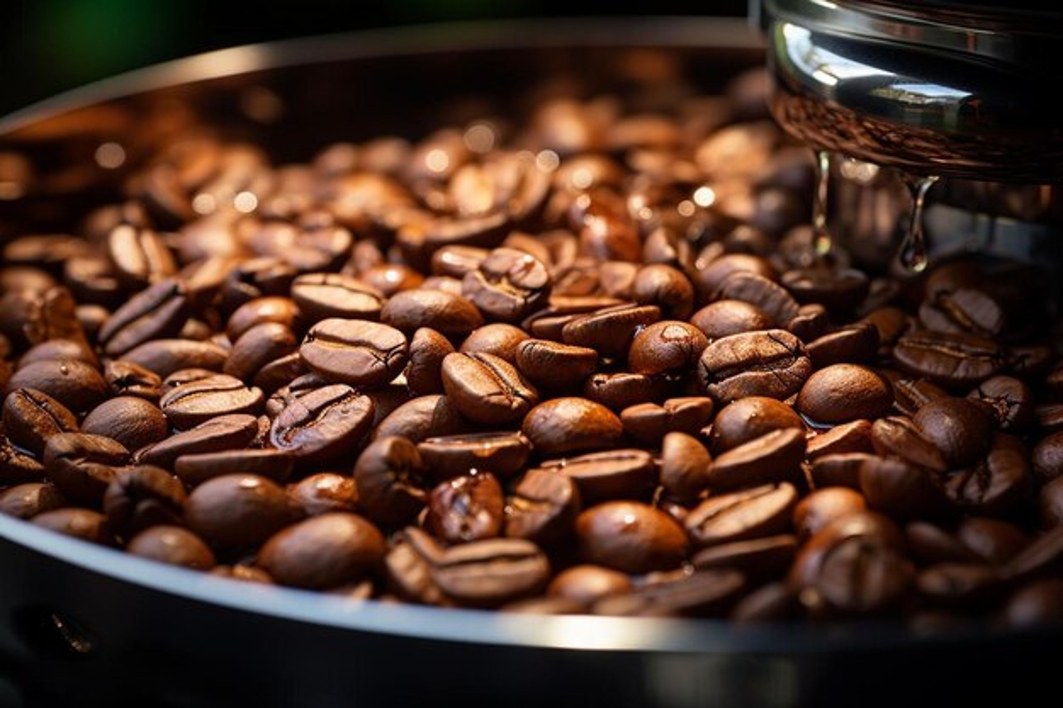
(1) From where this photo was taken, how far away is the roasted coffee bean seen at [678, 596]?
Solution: Around 15.2 centimetres
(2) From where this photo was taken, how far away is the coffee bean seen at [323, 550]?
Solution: Around 16.0 centimetres
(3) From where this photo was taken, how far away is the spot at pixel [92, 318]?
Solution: Around 20.8 centimetres
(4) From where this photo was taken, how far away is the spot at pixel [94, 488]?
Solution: Around 17.2 centimetres
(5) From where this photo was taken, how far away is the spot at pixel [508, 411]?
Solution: Around 17.5 centimetres
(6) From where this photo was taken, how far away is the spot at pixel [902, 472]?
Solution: Around 16.2 centimetres
